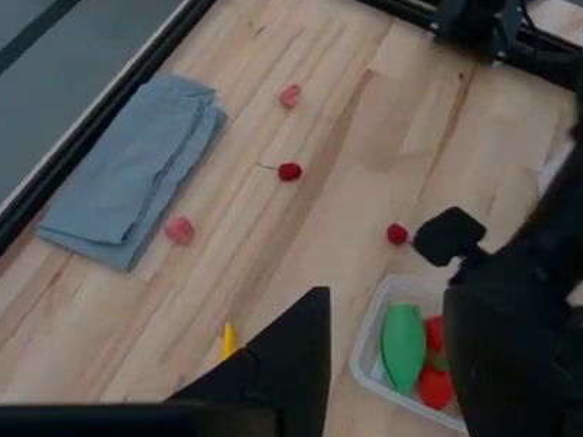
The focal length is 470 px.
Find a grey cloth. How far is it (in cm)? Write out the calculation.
Pixel: (120, 188)
Opposite edges: (81, 253), (188, 81)
Size in the image = √((188 - 81)² + (253 - 81)²) = 203 px
Real size ≈ 24.9 cm
Depth = focal length × real size / size in the image = 470 × 24.9 / 203 = 57.7 cm
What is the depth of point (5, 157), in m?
1.463
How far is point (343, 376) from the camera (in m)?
0.498
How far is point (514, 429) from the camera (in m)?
0.072
